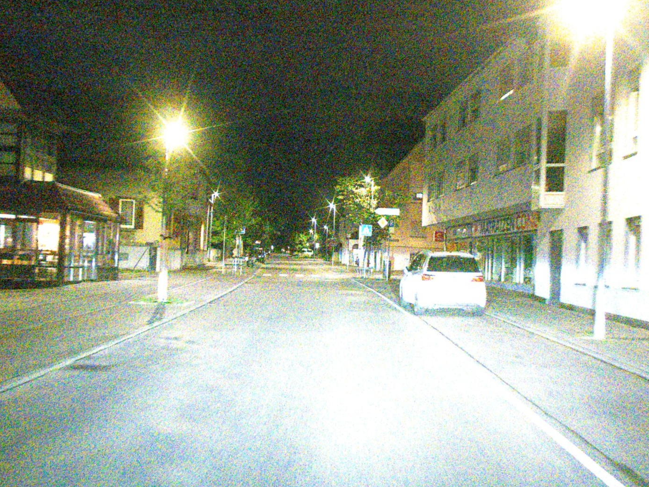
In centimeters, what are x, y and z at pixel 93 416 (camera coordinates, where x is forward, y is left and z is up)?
(722, 217, -155)

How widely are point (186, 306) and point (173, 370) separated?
10.7 metres

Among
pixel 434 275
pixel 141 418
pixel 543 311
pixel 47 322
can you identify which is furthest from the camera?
pixel 543 311

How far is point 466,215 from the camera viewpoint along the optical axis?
118ft

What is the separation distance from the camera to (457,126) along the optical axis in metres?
38.6

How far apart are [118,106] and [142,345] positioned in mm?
34192

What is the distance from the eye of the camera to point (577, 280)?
2083cm

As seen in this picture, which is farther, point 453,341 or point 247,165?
point 247,165

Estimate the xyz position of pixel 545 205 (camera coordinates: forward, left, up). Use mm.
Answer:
(22593, -6672, 1083)

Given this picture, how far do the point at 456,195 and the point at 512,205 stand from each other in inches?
358

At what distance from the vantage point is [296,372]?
987cm

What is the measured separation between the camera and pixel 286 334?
14564mm

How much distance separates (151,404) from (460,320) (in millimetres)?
10949

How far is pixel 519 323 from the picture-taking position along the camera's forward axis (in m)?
16.6

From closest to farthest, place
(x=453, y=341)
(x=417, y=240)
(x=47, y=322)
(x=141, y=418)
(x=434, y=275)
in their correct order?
(x=141, y=418) < (x=453, y=341) < (x=47, y=322) < (x=434, y=275) < (x=417, y=240)

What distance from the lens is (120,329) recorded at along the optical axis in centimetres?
1450

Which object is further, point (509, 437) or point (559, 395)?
point (559, 395)

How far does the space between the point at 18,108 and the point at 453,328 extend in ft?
64.4

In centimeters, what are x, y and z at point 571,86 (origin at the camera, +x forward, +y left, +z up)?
(2232, -737, 448)

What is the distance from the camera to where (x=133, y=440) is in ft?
20.6

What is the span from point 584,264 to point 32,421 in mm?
17007

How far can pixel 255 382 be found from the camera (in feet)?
30.1

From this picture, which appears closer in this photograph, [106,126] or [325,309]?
[325,309]
